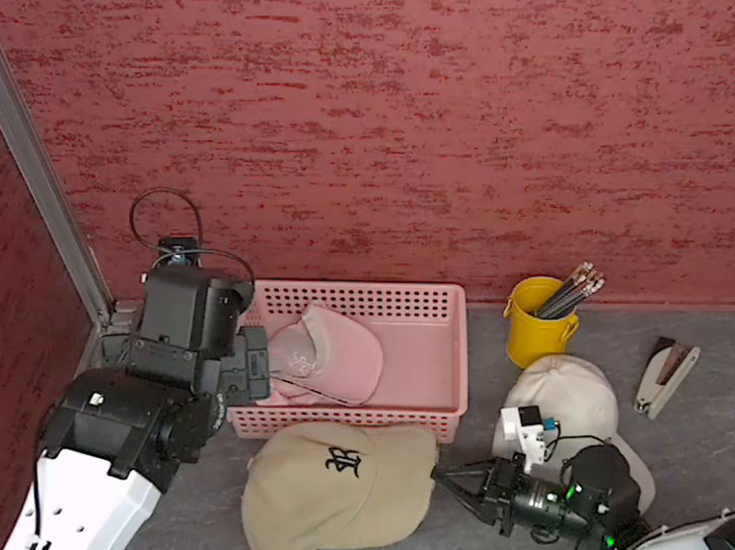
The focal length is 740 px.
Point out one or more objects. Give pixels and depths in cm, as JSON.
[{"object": "pink cloth in basket", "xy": [322, 358], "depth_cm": 113.5}, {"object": "beige stapler", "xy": [666, 368], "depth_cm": 112.7}, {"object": "yellow pencil cup", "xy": [533, 337], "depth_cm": 110.1}]
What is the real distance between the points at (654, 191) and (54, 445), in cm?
91.4
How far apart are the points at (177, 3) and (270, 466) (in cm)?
56.1
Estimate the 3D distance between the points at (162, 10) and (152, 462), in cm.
66.4
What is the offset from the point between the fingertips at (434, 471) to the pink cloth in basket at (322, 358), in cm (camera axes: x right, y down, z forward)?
-16.7, -13.7, 27.1
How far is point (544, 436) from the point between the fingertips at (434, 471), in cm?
13.6
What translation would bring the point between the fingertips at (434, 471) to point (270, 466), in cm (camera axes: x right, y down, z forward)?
-19.4, -0.4, 1.7
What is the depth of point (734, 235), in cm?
116.2
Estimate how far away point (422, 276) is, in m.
1.212
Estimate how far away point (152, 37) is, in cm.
92.2
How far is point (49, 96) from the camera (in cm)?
98.4
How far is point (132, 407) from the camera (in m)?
0.468
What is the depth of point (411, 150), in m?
1.041
